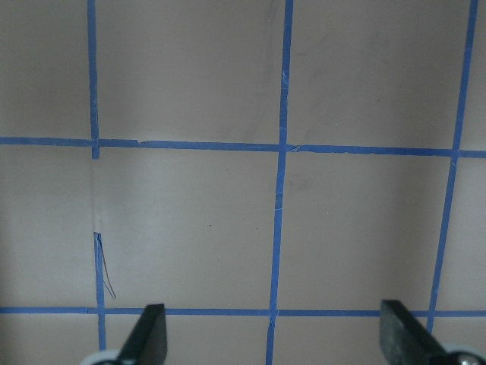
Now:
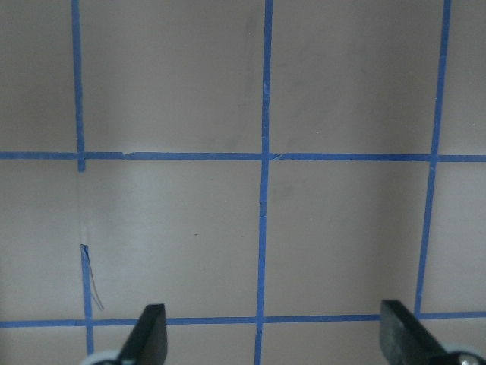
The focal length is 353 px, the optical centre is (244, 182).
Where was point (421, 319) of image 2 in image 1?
[435, 317]
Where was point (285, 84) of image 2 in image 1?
[305, 73]
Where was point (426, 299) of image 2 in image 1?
[442, 297]
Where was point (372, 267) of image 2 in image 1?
[388, 263]
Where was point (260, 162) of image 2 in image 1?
[277, 153]
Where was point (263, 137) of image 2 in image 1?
[281, 127]
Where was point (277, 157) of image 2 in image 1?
[295, 149]
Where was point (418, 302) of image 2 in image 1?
[434, 299]
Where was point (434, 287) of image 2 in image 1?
[450, 284]
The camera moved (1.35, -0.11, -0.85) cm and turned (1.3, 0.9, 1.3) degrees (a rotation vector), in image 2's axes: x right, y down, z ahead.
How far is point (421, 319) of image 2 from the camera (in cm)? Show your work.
Match in image 1: (435, 317)
Lens distortion: small
With the camera's turn undone = (435, 317) rotated by (-1.3, -0.9, -1.3) degrees = (433, 321)
Disparity in x = 433 − 421 = 12 px
Pixels from centre = 433 − 244 = 189 px
Depth = (focal length × move right − pixels from centre × move ahead) / disparity = (353 × 1.35 − 189 × (-0.85)) / 12 = (476.55 − (-160.65)) / 12 = 637.2 / 12 = 53.1 cm
